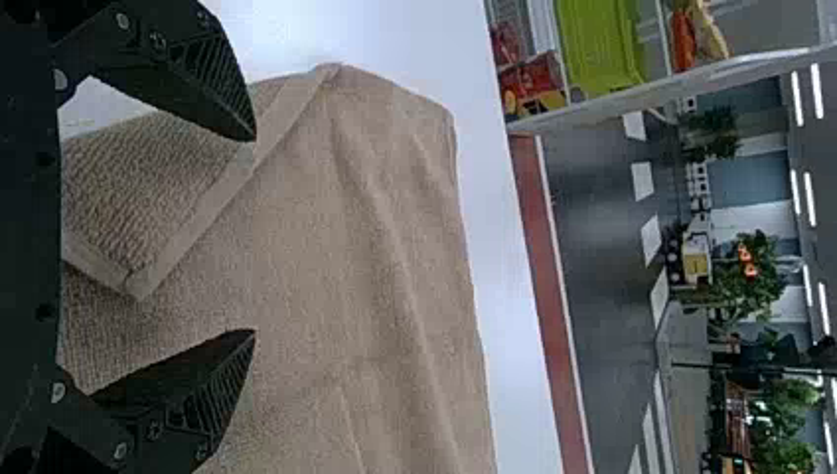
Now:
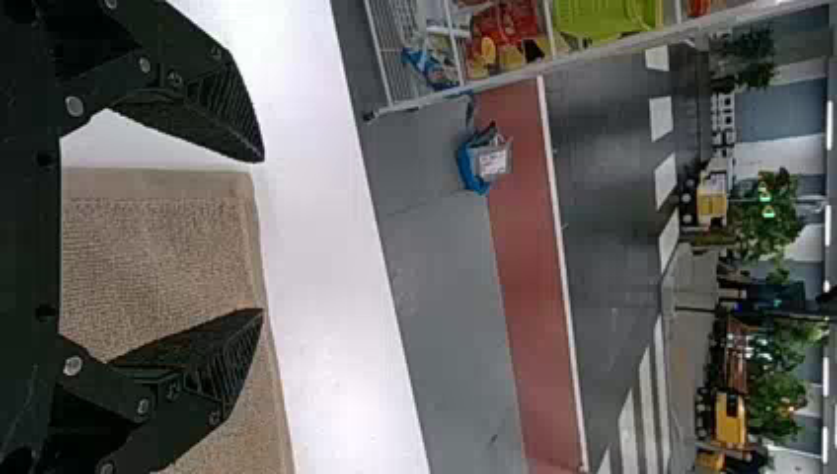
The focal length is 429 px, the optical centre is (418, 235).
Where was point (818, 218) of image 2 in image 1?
[797, 278]
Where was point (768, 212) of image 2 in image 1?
[750, 270]
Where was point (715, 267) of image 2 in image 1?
[706, 328]
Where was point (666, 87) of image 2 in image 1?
[645, 155]
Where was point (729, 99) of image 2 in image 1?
[702, 168]
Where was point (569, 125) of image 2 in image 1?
[564, 182]
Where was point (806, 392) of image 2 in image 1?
[812, 456]
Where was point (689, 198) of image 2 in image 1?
[675, 257]
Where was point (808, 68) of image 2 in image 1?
[769, 141]
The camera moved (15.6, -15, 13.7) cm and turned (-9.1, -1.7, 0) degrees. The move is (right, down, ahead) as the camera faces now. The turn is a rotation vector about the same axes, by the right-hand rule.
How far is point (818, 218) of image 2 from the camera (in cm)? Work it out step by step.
Match in image 1: (797, 278)
Lens distortion: small
With the camera's turn undone = (797, 278) rotated by (9.1, 1.7, 0) degrees = (819, 210)
Disparity in y = 210 − 218 = -8 px, too small to triangulate
Depth by eye ≈ 904.6 cm
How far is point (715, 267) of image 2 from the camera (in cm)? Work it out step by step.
Match in image 1: (706, 328)
Lens distortion: small
With the camera's turn undone = (706, 328) rotated by (9.1, 1.7, 0) degrees = (718, 260)
Disparity in y = 260 − 267 = -7 px, too small to triangulate
Depth by eye ≈ 817.1 cm
